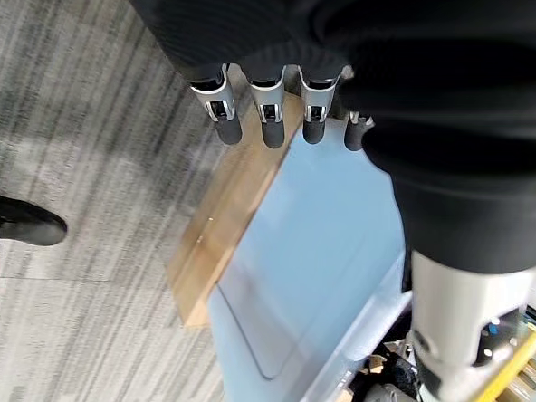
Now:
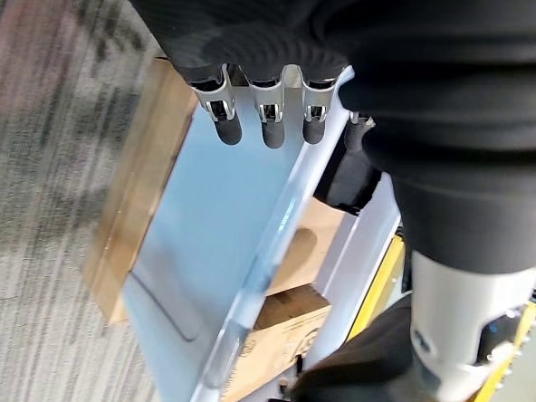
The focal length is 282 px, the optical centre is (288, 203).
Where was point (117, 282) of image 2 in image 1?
[198, 288]
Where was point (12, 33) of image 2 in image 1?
[147, 52]
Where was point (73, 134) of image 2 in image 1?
[182, 146]
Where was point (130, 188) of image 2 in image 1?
[221, 201]
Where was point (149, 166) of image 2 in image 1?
[243, 184]
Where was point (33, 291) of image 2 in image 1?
[123, 278]
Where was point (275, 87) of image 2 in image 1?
on the gripper
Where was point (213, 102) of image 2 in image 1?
on the gripper
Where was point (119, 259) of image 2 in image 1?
[202, 266]
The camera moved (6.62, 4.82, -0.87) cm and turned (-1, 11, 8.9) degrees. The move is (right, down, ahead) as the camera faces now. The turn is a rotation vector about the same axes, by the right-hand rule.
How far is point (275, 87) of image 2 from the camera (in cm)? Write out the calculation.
Same point in image 1: it moves with the camera, so can't triangulate
Depth by eye ≈ 14.0 cm
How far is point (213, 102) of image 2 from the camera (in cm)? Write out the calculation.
Same point in image 1: it moves with the camera, so can't triangulate
Depth by eye ≈ 13.3 cm
